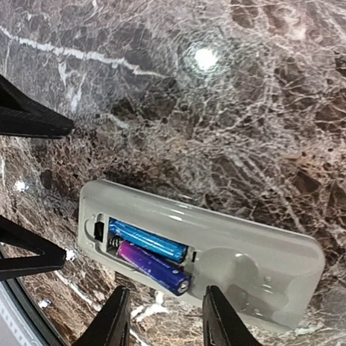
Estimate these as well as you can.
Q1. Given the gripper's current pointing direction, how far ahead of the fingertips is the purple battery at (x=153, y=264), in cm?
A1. Approximately 2.0cm.

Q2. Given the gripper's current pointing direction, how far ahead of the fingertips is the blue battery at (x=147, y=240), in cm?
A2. Approximately 3.0cm.

